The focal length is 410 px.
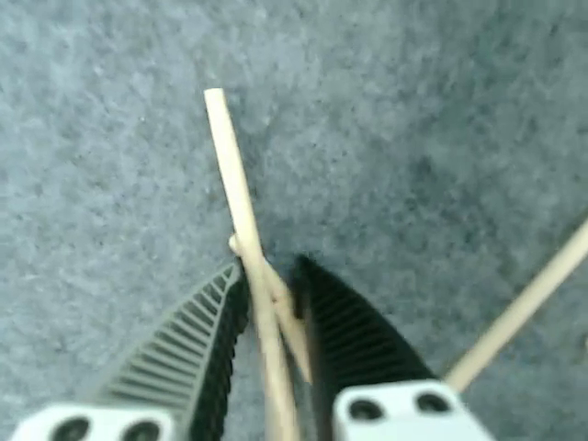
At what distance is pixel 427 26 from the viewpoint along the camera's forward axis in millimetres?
115

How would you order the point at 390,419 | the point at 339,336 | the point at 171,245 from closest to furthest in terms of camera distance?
the point at 390,419 < the point at 339,336 < the point at 171,245

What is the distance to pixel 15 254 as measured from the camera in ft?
0.423

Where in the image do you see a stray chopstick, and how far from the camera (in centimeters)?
(519,312), 13.8 centimeters

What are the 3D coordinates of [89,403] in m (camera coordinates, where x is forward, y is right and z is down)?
(0.077, -0.038, 0.034)

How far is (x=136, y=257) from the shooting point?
13.1cm

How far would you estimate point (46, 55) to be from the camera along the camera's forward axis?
0.370 ft

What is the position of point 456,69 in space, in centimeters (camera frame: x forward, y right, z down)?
(11.8, 4.6, -4.3)

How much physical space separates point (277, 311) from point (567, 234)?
0.318 ft

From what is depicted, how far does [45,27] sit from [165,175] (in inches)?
1.93

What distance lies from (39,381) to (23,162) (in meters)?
0.077

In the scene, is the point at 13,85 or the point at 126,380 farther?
the point at 13,85

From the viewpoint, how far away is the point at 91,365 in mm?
143

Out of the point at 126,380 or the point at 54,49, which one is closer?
the point at 126,380

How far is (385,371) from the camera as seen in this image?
0.280 ft

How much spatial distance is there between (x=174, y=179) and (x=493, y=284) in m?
0.109

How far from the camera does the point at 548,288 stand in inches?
5.30

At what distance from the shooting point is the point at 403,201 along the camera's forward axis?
0.424 ft
